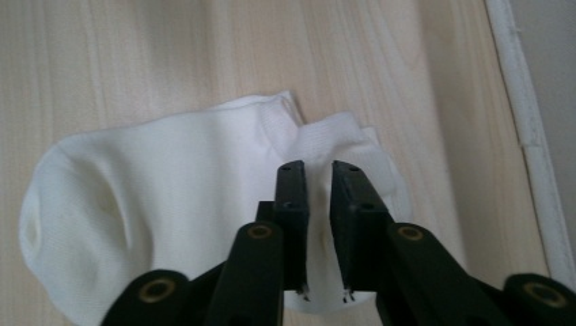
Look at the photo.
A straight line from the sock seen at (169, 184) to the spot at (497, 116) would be 6 inches long.
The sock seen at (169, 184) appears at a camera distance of 5 inches.
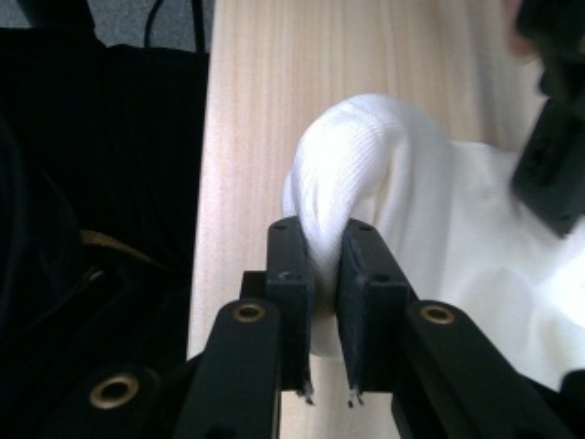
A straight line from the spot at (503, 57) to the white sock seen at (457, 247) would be 4 inches long.
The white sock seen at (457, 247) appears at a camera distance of 6 inches.
